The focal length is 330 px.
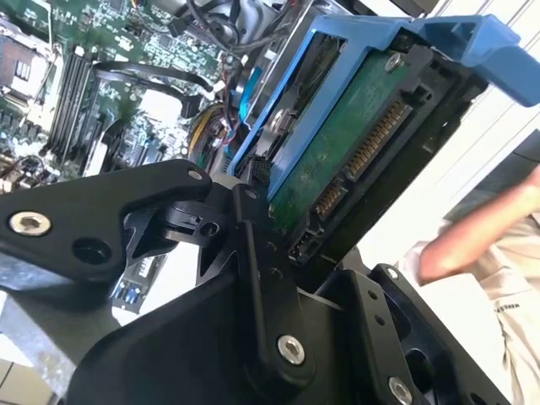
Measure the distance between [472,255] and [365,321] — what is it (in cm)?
69.7

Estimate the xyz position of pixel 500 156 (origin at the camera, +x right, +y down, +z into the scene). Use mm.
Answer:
(331, -65, 472)

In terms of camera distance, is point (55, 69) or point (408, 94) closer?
point (408, 94)

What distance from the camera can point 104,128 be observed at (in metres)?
0.415

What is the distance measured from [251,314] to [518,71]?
0.080 metres

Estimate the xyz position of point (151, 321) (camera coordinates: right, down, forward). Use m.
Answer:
(-0.022, 0.023, 0.063)

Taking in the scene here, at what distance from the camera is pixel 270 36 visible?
279 mm

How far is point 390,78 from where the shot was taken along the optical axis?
0.096 metres

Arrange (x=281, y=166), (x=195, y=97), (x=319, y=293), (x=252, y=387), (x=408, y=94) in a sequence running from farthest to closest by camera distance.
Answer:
1. (x=195, y=97)
2. (x=281, y=166)
3. (x=319, y=293)
4. (x=408, y=94)
5. (x=252, y=387)

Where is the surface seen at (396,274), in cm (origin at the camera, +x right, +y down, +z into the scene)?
(4.5, 2.6, 11.7)

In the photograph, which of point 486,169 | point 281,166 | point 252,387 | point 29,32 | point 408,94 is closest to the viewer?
point 252,387

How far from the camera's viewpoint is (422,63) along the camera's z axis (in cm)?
8.4

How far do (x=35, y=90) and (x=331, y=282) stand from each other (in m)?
0.446

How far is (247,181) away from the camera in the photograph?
133 mm

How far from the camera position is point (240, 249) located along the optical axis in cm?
8.7

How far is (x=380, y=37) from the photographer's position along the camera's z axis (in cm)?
10.3

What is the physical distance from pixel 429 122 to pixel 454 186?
0.475 metres

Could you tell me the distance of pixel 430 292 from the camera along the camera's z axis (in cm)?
69.4

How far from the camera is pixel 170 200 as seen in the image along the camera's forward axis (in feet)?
0.309

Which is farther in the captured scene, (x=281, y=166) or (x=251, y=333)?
(x=281, y=166)

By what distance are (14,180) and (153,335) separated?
0.500m

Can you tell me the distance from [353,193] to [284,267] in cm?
3.1

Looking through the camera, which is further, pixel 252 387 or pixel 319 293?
pixel 319 293
